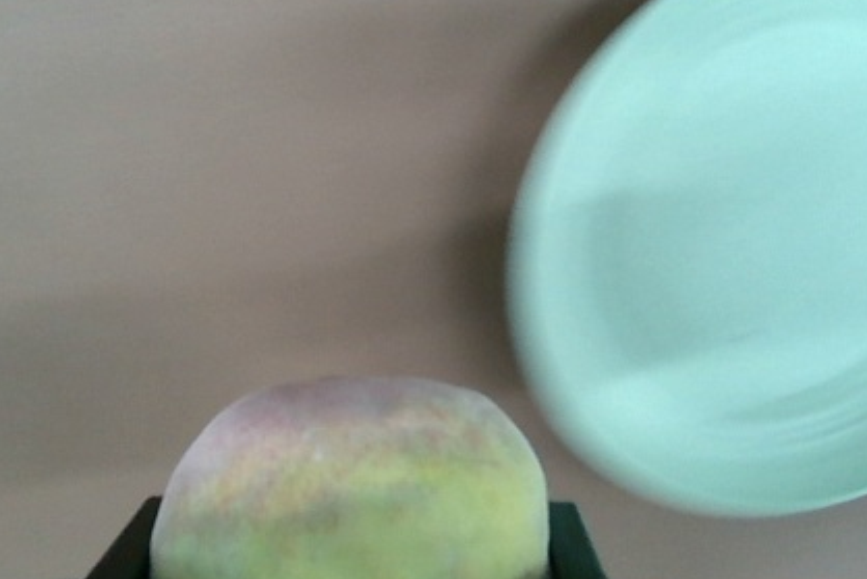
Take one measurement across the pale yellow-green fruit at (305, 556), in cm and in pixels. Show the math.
True span: about 6.1 cm
Opposite edges: (152, 556), (546, 556)
Span in pixels = 546 - 152 = 394 px
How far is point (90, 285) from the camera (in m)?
0.288
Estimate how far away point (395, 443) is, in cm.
11.9
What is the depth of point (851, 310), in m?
0.317
